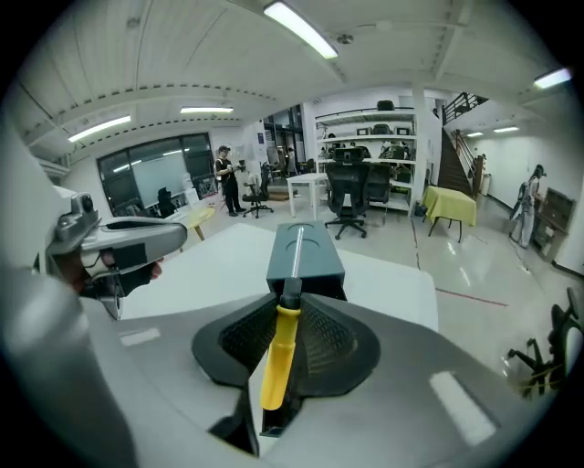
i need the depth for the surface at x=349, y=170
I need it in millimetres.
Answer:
about 1358 millimetres
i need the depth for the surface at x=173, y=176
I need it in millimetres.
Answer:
about 3296 millimetres
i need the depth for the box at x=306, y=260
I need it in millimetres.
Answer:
about 281 millimetres
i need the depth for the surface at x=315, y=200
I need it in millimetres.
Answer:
about 2258 millimetres
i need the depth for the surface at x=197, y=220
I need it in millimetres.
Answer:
about 1048 millimetres
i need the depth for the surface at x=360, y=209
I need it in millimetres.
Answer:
about 1584 millimetres
